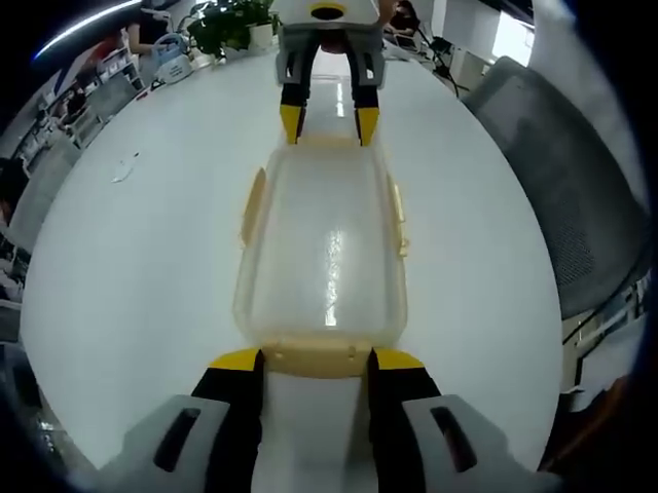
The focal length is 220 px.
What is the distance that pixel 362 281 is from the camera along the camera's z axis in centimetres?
14.0

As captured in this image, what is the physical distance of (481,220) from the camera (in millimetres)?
167

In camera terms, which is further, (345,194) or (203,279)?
(345,194)

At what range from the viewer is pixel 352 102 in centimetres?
25.8

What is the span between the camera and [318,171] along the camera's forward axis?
0.189 m

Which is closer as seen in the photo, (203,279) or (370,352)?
(370,352)

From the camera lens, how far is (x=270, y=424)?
101 millimetres

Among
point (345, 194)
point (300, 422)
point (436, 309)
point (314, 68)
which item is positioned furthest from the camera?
point (314, 68)

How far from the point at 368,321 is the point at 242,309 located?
82 mm

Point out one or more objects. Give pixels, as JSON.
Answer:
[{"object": "white bench", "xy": [134, 267]}, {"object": "clear container", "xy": [321, 247]}]

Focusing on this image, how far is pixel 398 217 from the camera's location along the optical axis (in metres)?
0.161

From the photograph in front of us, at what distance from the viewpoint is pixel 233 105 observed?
0.270 metres

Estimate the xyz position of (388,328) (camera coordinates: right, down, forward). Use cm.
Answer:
(4.0, 5.0, 12.6)

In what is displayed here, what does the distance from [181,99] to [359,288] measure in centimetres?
55.0

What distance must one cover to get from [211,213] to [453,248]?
208 mm

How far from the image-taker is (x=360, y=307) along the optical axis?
0.132m

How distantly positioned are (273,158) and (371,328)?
17.4 centimetres

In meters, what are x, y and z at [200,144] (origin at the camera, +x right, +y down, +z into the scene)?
(-0.159, -0.134, 0.223)
